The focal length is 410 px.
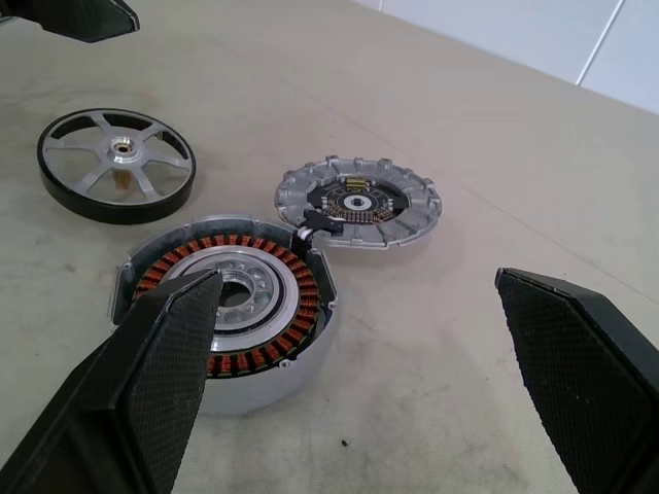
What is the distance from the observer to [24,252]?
20.3cm

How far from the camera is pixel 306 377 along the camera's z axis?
0.535 feet

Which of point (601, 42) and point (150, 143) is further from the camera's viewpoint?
point (601, 42)

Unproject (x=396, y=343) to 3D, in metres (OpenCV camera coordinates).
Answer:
(0.033, 0.045, 0.190)

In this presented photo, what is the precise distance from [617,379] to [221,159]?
275mm

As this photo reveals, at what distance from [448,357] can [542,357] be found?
4.33 inches

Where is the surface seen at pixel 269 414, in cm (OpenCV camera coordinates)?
(-2.2, 6.5, 15.8)

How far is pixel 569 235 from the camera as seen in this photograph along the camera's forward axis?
0.277 metres

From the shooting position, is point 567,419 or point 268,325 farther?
point 268,325

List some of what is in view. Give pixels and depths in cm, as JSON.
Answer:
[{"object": "spoked rotor", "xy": [116, 165], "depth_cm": 22.7}]

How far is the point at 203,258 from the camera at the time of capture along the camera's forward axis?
185 millimetres

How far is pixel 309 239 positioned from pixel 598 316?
136 mm

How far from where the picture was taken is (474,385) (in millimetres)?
179

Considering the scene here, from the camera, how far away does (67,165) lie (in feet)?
0.813

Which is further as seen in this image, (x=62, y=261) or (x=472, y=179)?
(x=472, y=179)

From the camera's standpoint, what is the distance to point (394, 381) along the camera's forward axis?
0.574ft

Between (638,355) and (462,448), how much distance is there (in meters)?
0.114

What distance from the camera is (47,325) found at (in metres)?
0.175
